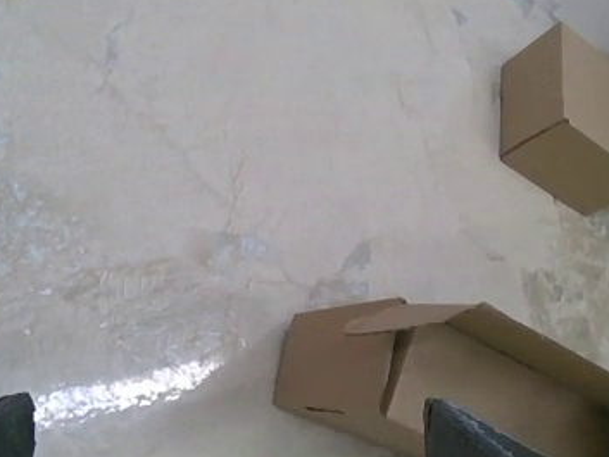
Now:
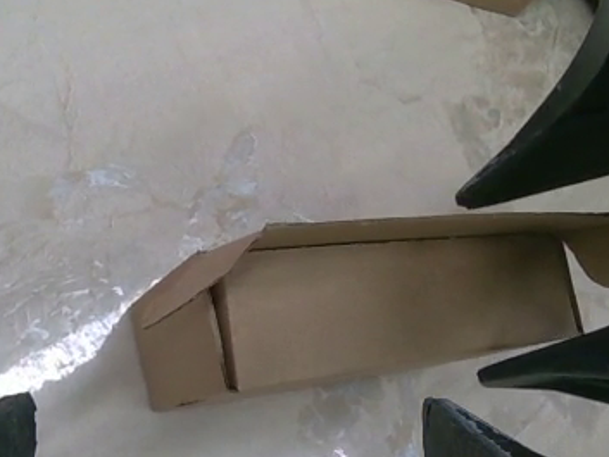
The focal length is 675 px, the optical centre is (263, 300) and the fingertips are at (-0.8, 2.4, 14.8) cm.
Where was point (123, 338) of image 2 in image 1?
[237, 383]
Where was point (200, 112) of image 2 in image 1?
[335, 217]
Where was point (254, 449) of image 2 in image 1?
out of view
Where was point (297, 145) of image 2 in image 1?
[403, 266]
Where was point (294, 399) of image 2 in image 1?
out of view
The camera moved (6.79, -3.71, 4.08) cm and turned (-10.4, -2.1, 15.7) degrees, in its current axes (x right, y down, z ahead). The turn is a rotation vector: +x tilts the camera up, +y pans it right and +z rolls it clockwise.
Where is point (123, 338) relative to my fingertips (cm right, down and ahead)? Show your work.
Match in image 1: (237, 383)
Lens distortion: small
With the camera's turn undone = (237, 383) rotated by (10.4, 2.1, -15.7) degrees = (268, 262)
Disparity in x = 268 - 123 = 145 px
Pixels from centre = 268 - 263 = 5 px
Depth = (focal length * move right - pixels from centre * move ahead) / disparity = (675 * 6.79 - 5 * 4.08) / 145 = (4583.25 - 20.4) / 145 = 4562.85 / 145 = 31.5 cm
Right of the camera = (x - centre x) * depth / focal length = (123 - 263) * 31.5 / 675 = -6.5 cm
Down from the camera = (y - centre y) * depth / focal length = (338 - 300) * 31.5 / 675 = 1.8 cm
From the fingertips = (right, down, depth) - fingertips = (-6.5, 1.8, 31.5) - (-0.8, 2.4, 14.8) = (-5.7, -0.6, 16.7) cm
Would the fingertips close on that exact spot? no
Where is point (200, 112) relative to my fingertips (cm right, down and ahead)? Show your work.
Match in image 1: (335, 217)
Lens distortion: small
With the camera's turn undone = (335, 217) rotated by (10.4, 2.1, -15.7) degrees = (320, 68)
Disparity in x = 320 - 200 = 120 px
Pixels from centre = 320 - 263 = 57 px
Depth = (focal length * move right - pixels from centre * move ahead) / disparity = (675 * 6.79 - 57 * 4.08) / 120 = (4583.25 - 232.56) / 120 = 4350.69 / 120 = 36.3 cm
Right of the camera = (x - centre x) * depth / focal length = (200 - 263) * 36.3 / 675 = -3.4 cm
Down from the camera = (y - centre y) * depth / focal length = (112 - 300) * 36.3 / 675 = -10.1 cm
From the fingertips = (right, down, depth) - fingertips = (-3.4, -10.1, 36.3) - (-0.8, 2.4, 14.8) = (-2.6, -12.5, 21.5) cm
Would the fingertips close on that exact spot? no
